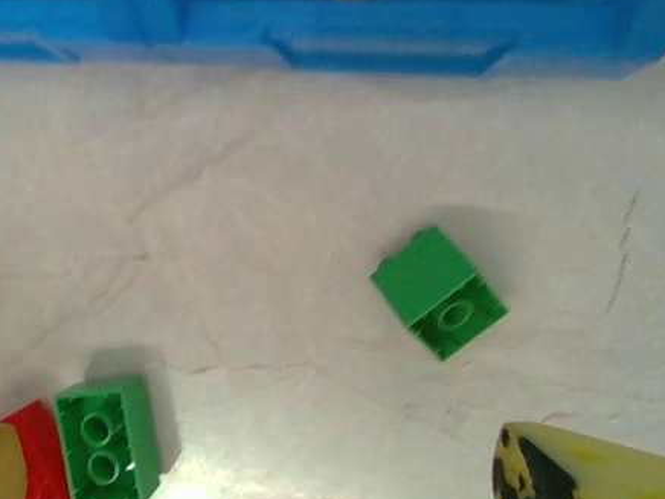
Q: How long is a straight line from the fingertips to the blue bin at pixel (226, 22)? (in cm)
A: I'd put it at 14.0 centimeters.
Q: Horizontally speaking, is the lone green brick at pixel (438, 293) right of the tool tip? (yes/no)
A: Yes
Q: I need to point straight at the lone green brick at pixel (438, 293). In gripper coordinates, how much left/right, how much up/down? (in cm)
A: Move 6.3 centimeters right and 3.7 centimeters down.
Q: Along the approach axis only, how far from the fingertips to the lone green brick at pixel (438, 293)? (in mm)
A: 105 millimeters ahead.
